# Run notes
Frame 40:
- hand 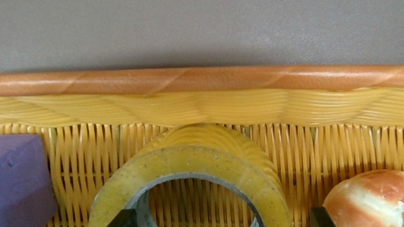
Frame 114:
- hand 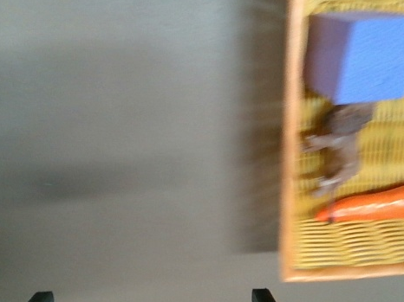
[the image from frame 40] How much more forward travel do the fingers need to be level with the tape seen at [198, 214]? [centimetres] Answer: 4.0 centimeters
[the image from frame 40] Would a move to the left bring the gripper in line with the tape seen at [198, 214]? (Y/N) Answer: Y
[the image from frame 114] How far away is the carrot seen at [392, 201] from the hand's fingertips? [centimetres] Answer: 30.0 centimeters
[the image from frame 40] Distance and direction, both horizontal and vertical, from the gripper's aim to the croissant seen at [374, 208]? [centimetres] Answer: 8.4 centimeters to the right, 0.1 centimeters up
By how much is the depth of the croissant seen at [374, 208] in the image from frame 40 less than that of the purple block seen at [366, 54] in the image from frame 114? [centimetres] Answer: 8.0 centimeters
